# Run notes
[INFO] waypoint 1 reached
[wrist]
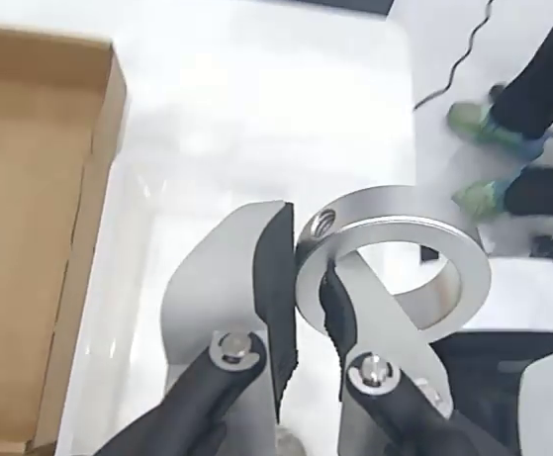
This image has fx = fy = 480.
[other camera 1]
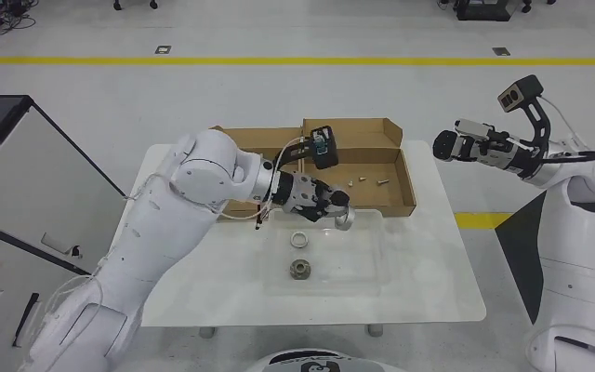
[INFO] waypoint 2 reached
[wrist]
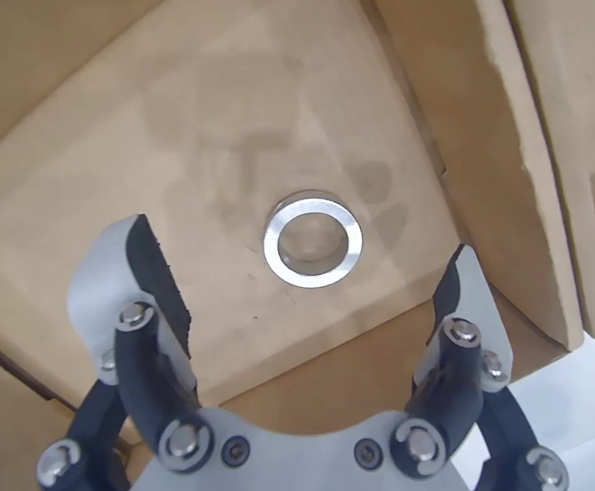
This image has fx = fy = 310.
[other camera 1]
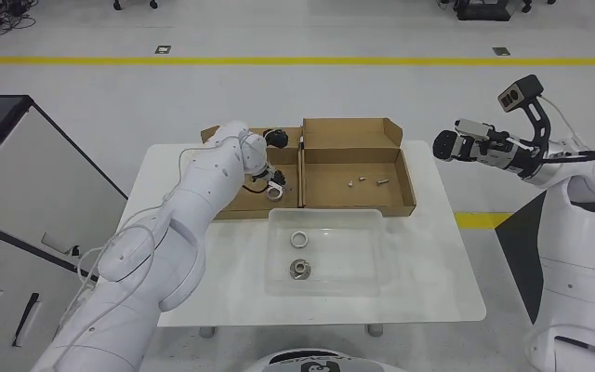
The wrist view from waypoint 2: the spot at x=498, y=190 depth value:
11.6 centimetres
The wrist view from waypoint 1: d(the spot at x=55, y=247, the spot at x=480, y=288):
37.1 centimetres
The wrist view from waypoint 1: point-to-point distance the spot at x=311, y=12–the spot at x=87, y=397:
43.9 centimetres
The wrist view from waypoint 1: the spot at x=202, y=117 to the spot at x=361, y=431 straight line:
41.8 centimetres
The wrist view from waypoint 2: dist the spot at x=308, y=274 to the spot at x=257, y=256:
3.1 centimetres
